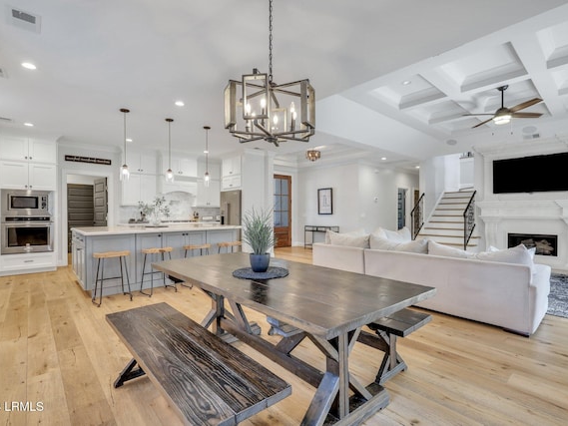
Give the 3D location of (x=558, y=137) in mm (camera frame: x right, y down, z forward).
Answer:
(5358, -1481, 5812)

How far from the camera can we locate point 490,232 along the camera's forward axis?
666 centimetres

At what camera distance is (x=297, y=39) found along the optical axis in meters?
2.53

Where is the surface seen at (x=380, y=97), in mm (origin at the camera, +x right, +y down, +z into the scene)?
(1555, -1862, 4781)

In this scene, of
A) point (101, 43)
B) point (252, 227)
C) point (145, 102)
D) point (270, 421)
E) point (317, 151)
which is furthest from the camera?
point (317, 151)

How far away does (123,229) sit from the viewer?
4.39m

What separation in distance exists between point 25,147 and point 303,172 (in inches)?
273

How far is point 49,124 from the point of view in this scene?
4.92 metres

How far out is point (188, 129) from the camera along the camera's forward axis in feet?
17.3

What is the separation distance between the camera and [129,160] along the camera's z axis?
667 cm

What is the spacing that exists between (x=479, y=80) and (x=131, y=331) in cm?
524

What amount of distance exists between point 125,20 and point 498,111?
508cm

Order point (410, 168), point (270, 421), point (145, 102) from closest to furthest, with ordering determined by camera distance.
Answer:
point (270, 421) → point (145, 102) → point (410, 168)

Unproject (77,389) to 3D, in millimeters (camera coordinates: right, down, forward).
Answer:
(-1408, 1203, 2021)

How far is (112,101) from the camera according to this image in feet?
12.9

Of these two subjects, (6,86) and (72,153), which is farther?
(72,153)

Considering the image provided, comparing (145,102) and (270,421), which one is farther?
(145,102)

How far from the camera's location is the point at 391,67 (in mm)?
2973

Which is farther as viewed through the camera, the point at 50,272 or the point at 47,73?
the point at 50,272

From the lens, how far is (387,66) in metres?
2.96

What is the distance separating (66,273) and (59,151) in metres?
2.53

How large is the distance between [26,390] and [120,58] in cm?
280

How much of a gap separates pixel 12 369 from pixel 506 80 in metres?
6.19
